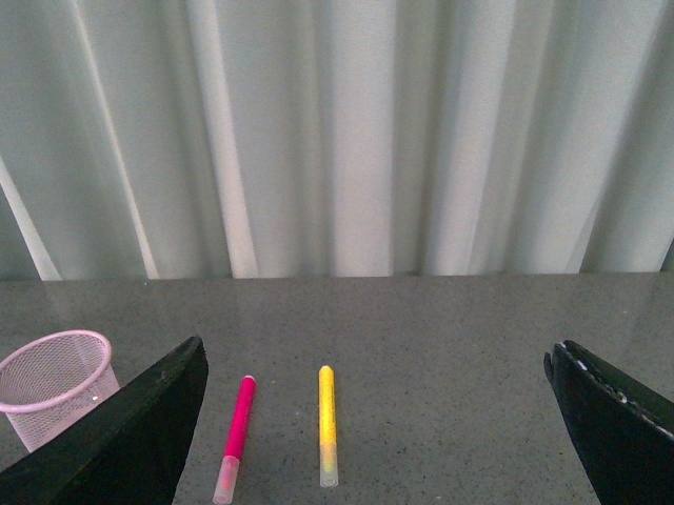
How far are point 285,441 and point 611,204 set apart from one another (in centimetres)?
58.6

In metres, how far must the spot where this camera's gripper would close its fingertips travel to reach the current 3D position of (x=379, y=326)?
0.452

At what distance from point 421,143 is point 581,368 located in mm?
543

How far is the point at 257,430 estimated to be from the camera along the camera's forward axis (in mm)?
406

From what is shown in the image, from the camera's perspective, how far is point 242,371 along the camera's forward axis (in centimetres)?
47.7

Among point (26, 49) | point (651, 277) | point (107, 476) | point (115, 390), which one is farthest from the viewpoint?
point (651, 277)

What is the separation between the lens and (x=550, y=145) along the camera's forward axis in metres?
0.578

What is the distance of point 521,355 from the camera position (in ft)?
1.622

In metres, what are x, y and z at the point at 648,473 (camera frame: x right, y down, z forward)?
(0.053, 0.037, 0.071)

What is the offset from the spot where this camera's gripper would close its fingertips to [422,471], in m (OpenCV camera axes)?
(0.067, 0.166, 0.266)

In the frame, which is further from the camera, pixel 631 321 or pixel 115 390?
pixel 631 321

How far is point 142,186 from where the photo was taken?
571 millimetres

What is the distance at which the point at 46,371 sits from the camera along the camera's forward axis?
37.2 centimetres

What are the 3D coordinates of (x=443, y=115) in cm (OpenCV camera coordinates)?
(14.3, -19.1, 56.0)

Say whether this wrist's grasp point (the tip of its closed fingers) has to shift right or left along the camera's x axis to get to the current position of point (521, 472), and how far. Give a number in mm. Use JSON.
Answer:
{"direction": "right", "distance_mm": 154}

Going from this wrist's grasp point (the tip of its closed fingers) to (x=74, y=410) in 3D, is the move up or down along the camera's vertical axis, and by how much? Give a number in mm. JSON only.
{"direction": "down", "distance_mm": 100}

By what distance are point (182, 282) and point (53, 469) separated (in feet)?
2.014

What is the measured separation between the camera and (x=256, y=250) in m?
0.633

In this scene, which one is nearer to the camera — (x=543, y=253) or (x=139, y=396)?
(x=139, y=396)

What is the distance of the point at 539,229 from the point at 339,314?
0.332 metres

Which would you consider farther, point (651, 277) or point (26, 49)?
point (651, 277)

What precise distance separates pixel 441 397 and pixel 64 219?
0.583 metres

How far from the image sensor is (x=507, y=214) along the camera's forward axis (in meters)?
0.647

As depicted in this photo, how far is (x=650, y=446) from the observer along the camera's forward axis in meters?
0.070

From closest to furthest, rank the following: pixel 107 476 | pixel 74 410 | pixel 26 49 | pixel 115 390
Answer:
1. pixel 107 476
2. pixel 74 410
3. pixel 115 390
4. pixel 26 49

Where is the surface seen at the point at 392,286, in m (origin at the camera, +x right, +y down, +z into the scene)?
(0.082, 0.044, 0.628)
